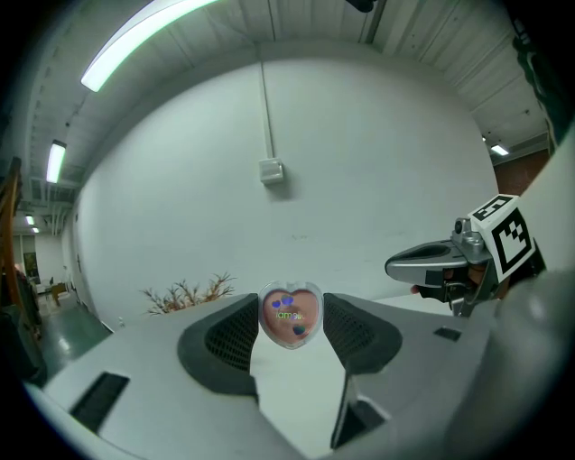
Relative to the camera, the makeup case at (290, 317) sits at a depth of 3.7in.
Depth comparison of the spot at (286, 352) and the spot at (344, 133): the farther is the spot at (344, 133).
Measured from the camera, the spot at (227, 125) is 21.2in away.
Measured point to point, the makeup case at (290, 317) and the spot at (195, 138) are 33.9in apart.
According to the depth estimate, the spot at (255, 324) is 3.4in from the camera.
